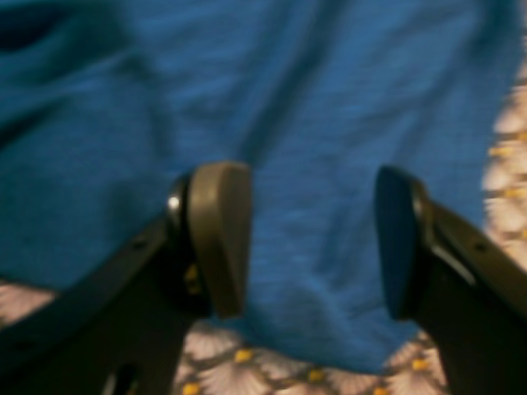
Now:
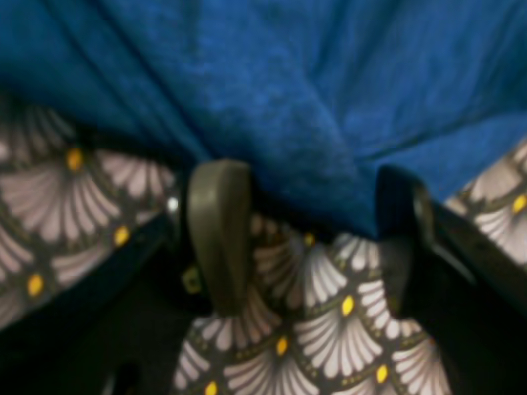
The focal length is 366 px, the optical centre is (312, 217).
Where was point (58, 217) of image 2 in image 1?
hidden
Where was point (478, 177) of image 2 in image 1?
hidden
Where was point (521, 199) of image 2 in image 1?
hidden
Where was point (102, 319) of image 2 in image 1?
on the gripper
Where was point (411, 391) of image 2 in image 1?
out of view
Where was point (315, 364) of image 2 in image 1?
out of view
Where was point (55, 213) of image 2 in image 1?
hidden
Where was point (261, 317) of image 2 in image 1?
out of view
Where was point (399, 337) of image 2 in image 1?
out of view
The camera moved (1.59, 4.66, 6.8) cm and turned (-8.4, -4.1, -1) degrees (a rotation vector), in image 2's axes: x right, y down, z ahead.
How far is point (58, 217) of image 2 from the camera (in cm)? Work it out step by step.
Match in image 1: hidden, so can't triangulate
Depth by eye ≈ 10.9 cm
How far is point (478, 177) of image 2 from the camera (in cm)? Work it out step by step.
Match in image 1: hidden, so can't triangulate
Depth by eye ≈ 13.8 cm
